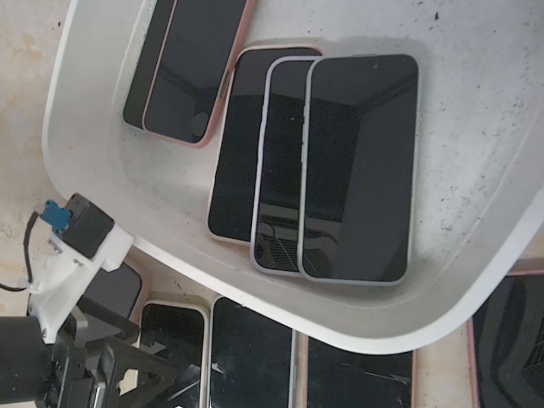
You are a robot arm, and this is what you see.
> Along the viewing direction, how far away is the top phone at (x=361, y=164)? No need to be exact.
13 in
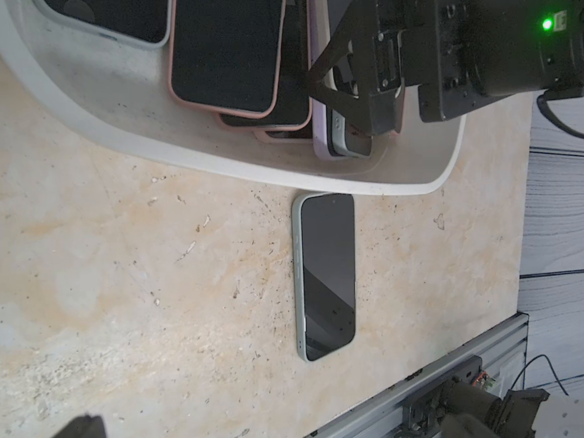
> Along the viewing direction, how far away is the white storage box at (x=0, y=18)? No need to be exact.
5 in
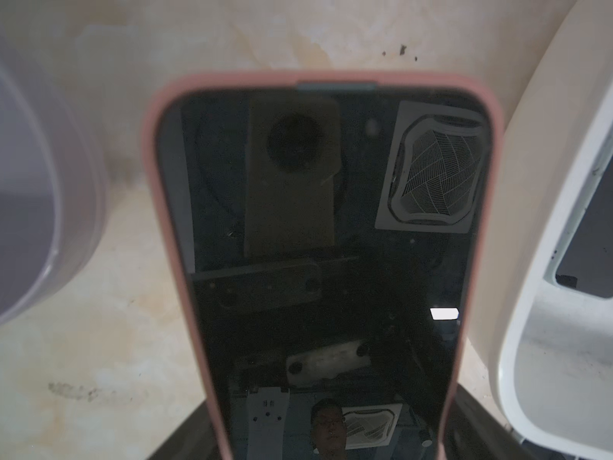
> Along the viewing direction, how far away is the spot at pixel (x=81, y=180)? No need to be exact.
4 in
